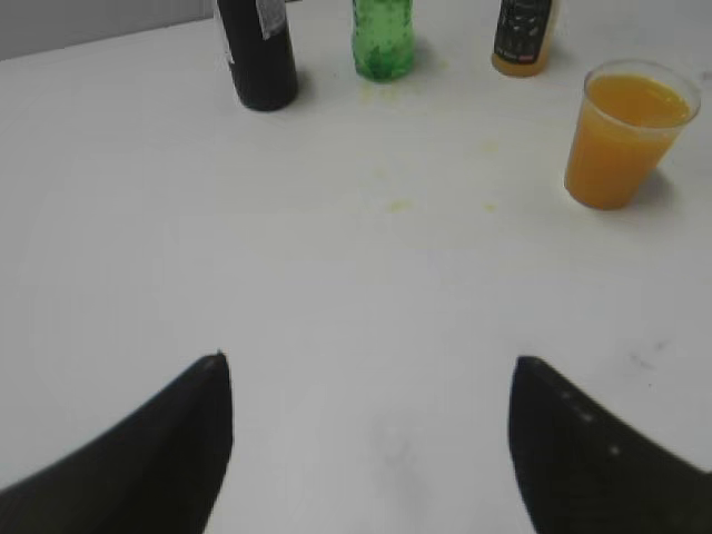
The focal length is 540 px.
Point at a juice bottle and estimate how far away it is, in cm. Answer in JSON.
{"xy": [525, 27], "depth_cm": 50.0}
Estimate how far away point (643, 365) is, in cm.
36.1
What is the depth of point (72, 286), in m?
0.42
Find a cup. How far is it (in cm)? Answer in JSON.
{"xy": [636, 106], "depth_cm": 37.3}
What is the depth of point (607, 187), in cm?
40.7
